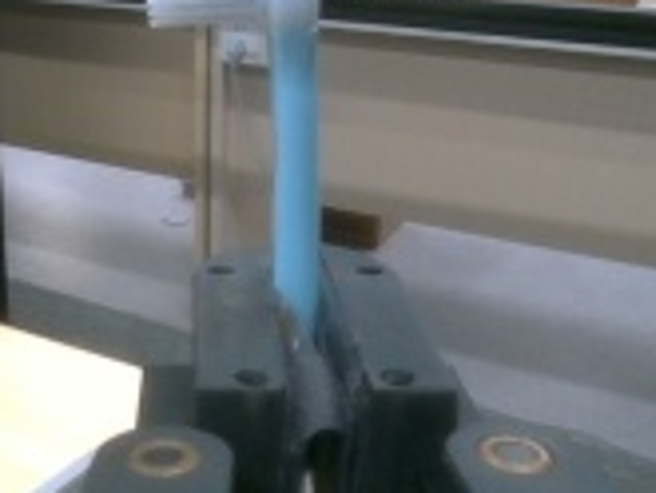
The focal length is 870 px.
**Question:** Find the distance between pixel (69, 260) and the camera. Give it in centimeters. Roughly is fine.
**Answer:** 226 centimeters from the camera.

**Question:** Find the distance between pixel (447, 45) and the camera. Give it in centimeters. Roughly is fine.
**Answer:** 153 centimeters from the camera.

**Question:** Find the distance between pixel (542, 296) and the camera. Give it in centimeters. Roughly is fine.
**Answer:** 221 centimeters from the camera.

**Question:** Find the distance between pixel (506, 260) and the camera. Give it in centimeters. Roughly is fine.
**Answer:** 240 centimeters from the camera.

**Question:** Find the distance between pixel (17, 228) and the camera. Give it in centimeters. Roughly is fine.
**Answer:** 242 centimeters from the camera.

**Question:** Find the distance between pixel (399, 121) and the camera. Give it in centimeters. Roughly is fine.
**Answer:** 161 centimeters from the camera.

